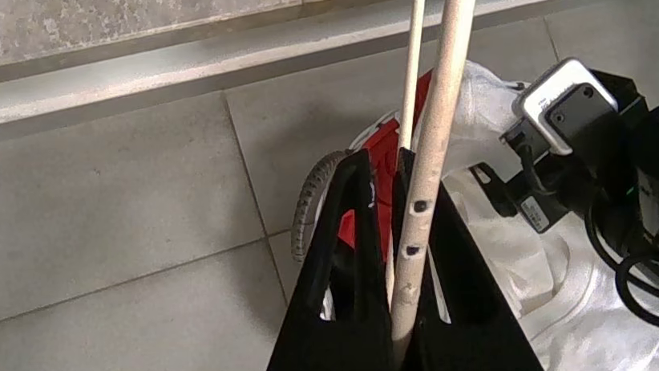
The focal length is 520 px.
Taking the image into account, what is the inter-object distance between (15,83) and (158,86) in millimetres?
180

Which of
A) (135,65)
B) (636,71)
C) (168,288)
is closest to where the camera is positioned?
(135,65)

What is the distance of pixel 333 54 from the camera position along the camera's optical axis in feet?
2.677

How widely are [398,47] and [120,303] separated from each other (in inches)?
23.53

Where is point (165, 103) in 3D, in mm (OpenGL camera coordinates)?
(-253, 125, -799)

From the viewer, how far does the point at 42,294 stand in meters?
0.737

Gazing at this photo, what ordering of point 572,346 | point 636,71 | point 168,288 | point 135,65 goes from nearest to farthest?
point 572,346 < point 135,65 < point 168,288 < point 636,71

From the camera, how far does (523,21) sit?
94.3 cm

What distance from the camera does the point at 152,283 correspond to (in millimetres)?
768

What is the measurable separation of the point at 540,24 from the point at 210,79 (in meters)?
0.608

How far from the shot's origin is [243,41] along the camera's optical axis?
0.676 meters

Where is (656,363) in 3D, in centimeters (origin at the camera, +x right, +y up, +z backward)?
(27.0, -14.7, -42.4)

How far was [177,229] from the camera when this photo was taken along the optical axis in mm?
784

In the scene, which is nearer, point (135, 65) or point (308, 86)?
point (135, 65)

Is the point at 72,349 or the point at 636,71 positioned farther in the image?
the point at 636,71

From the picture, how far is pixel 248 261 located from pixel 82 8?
16.65 inches

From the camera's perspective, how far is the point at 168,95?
30.53 inches

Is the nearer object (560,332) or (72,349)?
(560,332)

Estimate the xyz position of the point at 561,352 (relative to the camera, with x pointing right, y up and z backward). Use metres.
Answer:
(0.190, -0.137, -0.423)

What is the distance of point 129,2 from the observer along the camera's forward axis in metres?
0.530

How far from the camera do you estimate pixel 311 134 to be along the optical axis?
844 millimetres

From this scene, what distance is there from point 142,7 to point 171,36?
40 mm

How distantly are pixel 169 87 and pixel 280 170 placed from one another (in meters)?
0.207
